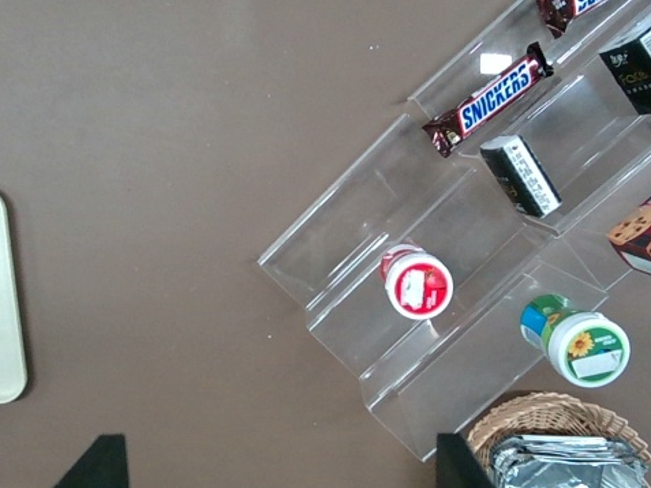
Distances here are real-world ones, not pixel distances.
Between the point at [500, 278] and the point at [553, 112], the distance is 186mm.
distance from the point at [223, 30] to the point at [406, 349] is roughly 390mm
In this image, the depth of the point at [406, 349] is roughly 575mm.
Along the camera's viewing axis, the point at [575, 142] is 590mm out.
